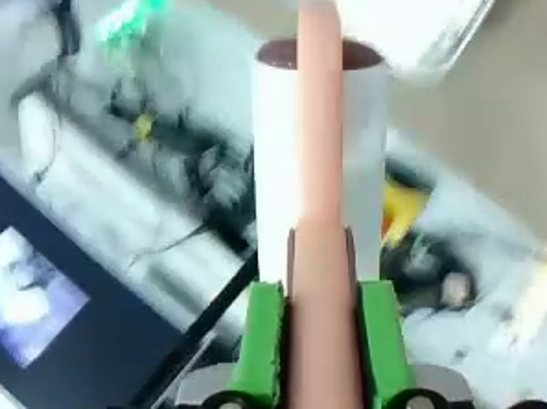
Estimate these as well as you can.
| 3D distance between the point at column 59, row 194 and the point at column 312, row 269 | 134 cm |
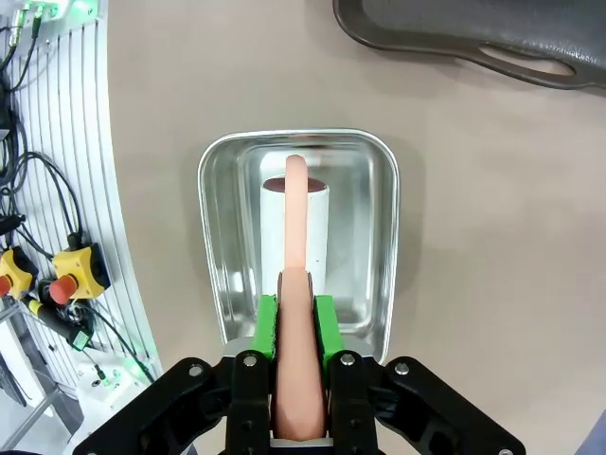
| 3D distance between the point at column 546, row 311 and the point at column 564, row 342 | 6 cm |
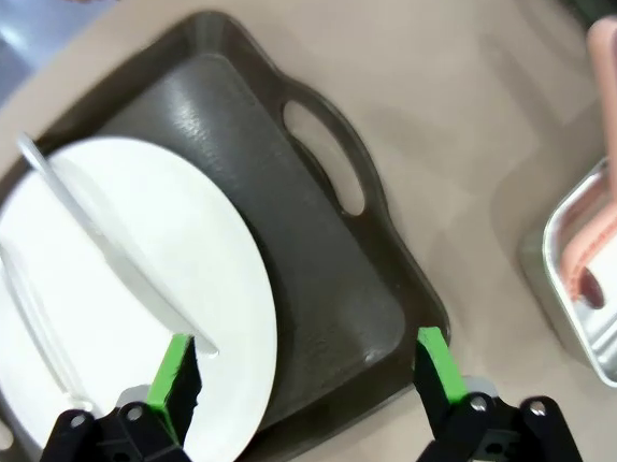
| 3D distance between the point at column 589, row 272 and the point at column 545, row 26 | 20 cm |
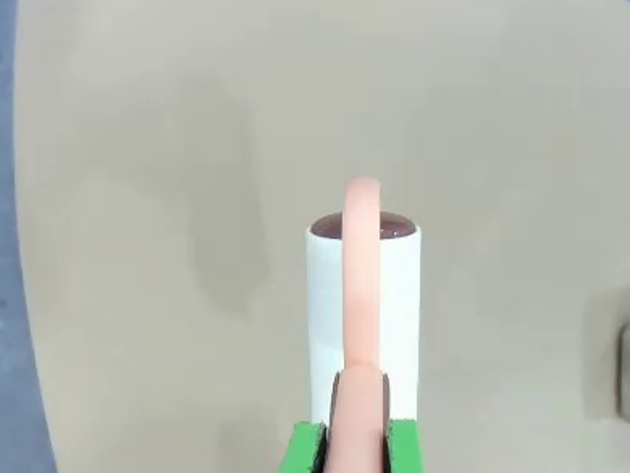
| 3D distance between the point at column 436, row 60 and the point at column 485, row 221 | 14 cm |
